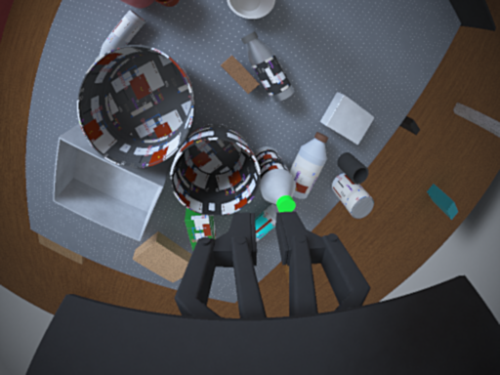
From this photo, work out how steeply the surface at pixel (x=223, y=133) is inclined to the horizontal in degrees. ~88°
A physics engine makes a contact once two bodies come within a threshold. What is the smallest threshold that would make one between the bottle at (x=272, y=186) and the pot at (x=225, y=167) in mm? ~9 millimeters
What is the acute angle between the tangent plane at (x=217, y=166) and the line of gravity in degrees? ~90°
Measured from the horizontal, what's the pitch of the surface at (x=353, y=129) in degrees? ~0°
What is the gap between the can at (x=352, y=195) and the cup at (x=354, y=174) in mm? ~9 millimeters
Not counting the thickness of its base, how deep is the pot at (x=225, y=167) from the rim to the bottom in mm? ~131 millimeters
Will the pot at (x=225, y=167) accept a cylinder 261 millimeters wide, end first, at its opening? no
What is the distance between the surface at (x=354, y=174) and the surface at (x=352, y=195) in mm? ~66 millimeters
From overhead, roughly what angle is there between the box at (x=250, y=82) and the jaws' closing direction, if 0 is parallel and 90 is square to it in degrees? ~48°
